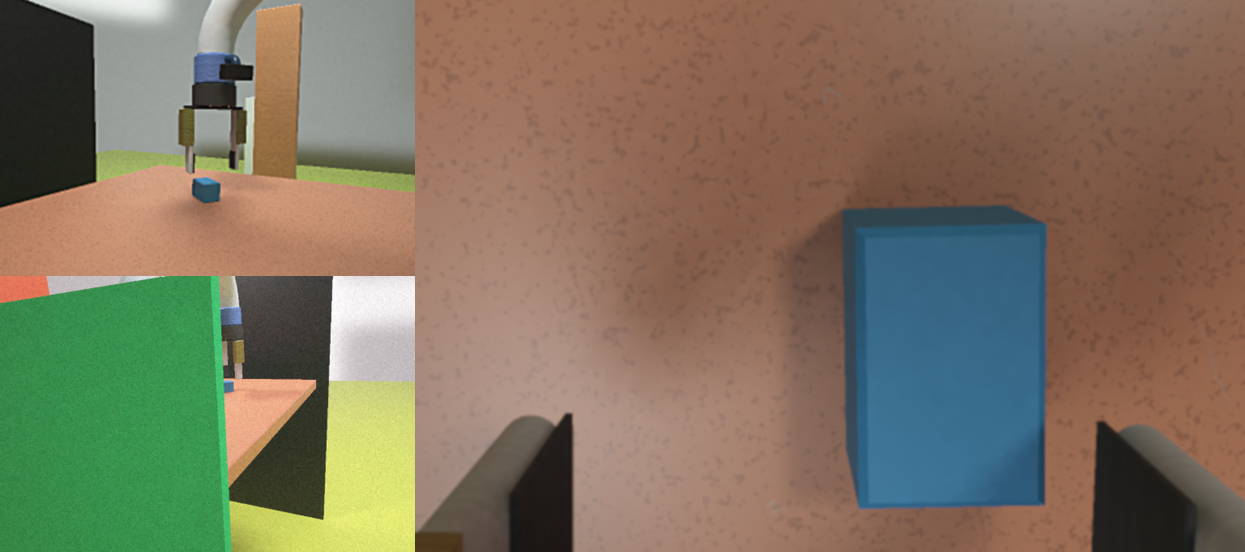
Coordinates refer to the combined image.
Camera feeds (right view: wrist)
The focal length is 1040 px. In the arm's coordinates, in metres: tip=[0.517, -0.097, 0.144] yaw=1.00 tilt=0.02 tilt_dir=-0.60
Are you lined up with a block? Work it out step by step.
Block: at (945, 356)
Where the gripper would land: (818, 400)
Gap right in the picture ≈ 0.017 m
Gap up in the picture ≈ 0.017 m
Picture right, in the arm's axes = (cos(yaw), sin(yaw)) = (cos(1.00), sin(1.00)) = (0.540, 0.841)
Picture up, in the arm's axes = (-sin(yaw), cos(yaw)) = (-0.841, 0.540)
Move = gap right × picture right + gap up × picture up = 0.017 × (0.540, 0.841) + 0.017 × (-0.841, 0.540) = (-0.005, 0.023) m
New position = tip + move = (0.517, -0.097) + (-0.005, 0.023) = (0.512, -0.074) m
Distance to move = √((-0.005)² + 0.023²) = 0.024 m
Lined up (within 0.02 m)? 0.024 ≥ 0.02, so no
